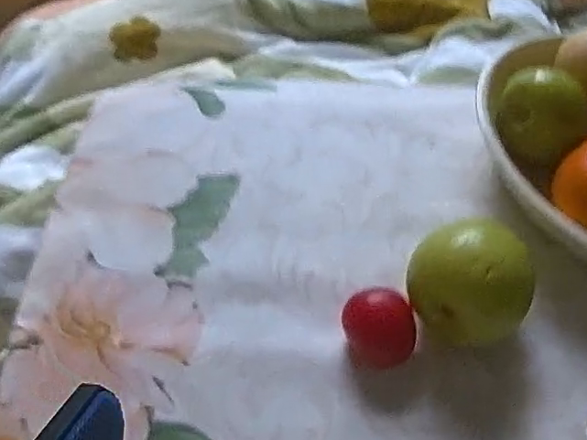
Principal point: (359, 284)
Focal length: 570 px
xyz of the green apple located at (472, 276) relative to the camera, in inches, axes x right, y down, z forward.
(1.7, 0.7, 8.4)

